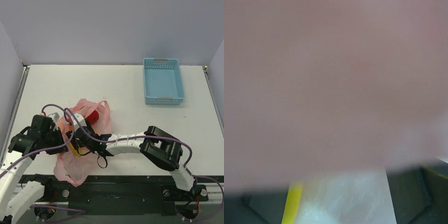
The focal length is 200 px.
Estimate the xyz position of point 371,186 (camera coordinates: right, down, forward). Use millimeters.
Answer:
(30, 64, 172)

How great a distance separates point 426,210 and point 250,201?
2.59 inches

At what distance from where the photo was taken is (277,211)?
10.9 cm

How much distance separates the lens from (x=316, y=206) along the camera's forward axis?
0.172m

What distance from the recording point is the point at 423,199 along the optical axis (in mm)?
73

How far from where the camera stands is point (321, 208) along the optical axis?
0.561 ft

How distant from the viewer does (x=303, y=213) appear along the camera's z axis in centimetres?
17.1

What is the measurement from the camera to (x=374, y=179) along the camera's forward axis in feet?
0.568

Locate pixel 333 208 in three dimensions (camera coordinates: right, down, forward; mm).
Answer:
(-2, 81, 171)

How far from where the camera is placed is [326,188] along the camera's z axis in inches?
6.83

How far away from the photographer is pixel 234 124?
0.181 metres

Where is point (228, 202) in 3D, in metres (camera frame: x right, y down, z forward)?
(-0.033, 0.028, 0.063)

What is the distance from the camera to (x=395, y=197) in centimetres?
11.1
